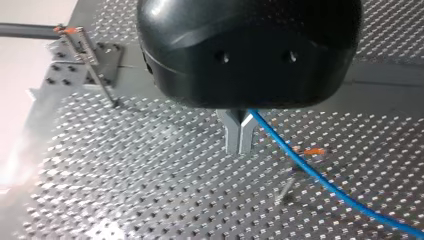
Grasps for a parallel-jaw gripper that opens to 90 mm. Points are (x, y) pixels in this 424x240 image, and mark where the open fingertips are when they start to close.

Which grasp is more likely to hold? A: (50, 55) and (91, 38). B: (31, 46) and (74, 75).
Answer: A

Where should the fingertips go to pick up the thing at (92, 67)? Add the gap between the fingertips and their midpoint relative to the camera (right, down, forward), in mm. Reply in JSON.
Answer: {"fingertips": [[53, 26], [97, 52]], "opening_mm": 84, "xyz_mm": [-188, -121, 408]}

